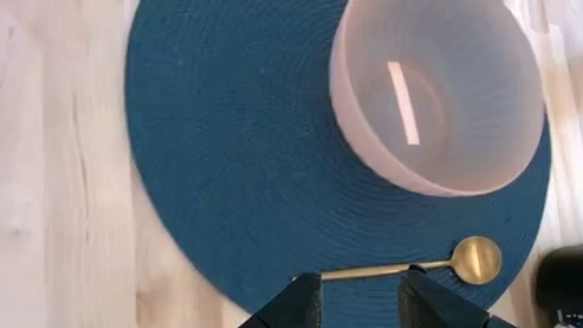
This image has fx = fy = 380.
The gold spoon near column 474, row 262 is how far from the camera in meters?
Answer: 0.321
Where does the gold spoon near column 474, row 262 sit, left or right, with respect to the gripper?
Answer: right
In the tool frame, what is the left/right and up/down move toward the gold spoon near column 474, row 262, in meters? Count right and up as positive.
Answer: 0.113, -0.094
